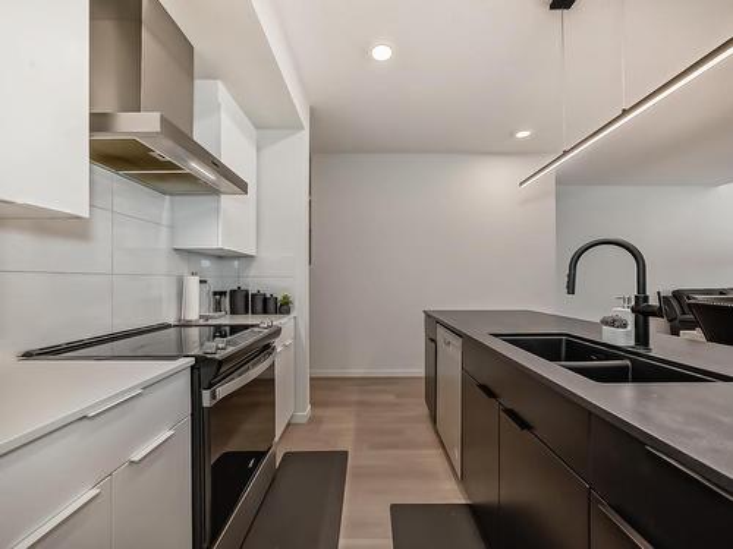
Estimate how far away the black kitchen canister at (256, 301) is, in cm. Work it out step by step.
Endpoints: (258, 290), (258, 314)
Real size: about 19.9 cm
Size in the image = 314 - 290 = 24 px
Focal length: about 400 px
Depth = focal length * real size / size in the image = 400 * 19.9 / 24 = 331.7 cm
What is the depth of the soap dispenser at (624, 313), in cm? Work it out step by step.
Endpoints: (622, 295), (626, 344)
Real size: about 19.4 cm
Size in the image = sqrt((626 - 622)^2 + (344 - 295)^2) = 49 px
Depth = focal length * real size / size in the image = 400 * 19.4 / 49 = 158.4 cm
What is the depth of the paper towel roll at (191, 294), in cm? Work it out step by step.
Endpoints: (190, 273), (190, 321)
Real size: about 31.3 cm
Size in the image = 321 - 273 = 48 px
Depth = focal length * real size / size in the image = 400 * 31.3 / 48 = 260.8 cm
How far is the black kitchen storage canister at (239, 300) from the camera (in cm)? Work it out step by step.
Endpoints: (239, 286), (239, 314)
Real size: about 22.8 cm
Size in the image = 314 - 286 = 28 px
Depth = focal length * real size / size in the image = 400 * 22.8 / 28 = 325.7 cm
